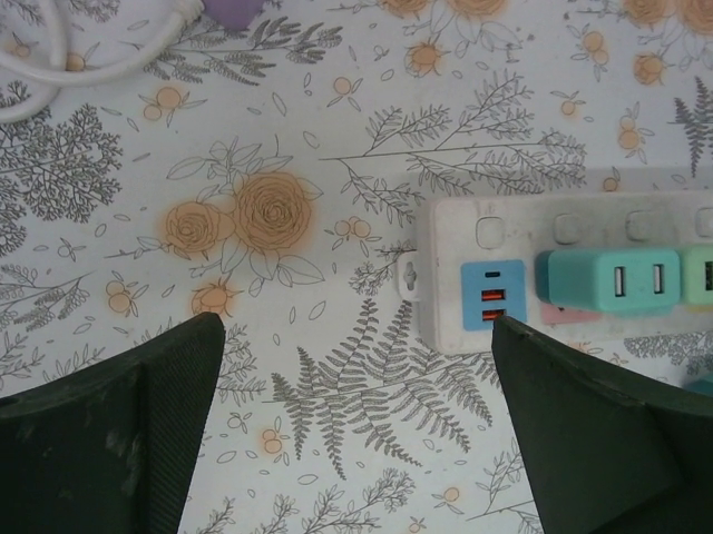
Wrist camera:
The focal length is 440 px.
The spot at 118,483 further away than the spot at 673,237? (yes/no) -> no
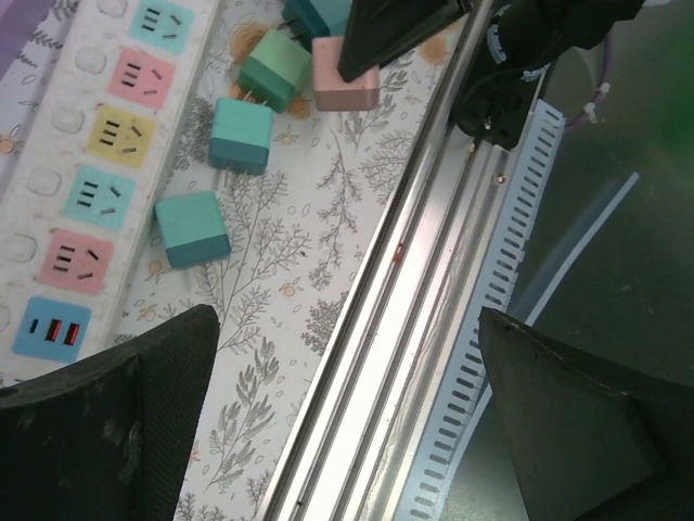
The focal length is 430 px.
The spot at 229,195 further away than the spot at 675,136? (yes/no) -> no
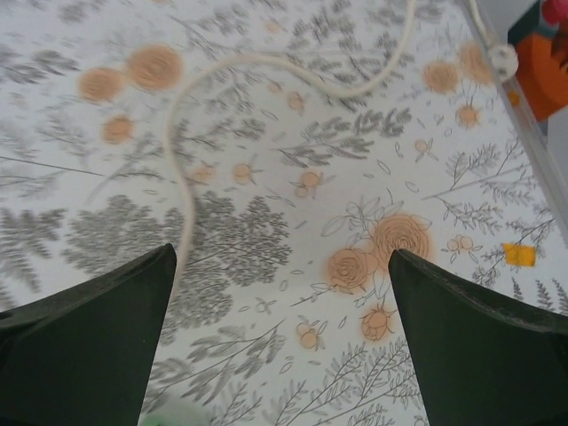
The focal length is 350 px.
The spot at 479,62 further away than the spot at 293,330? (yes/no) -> yes
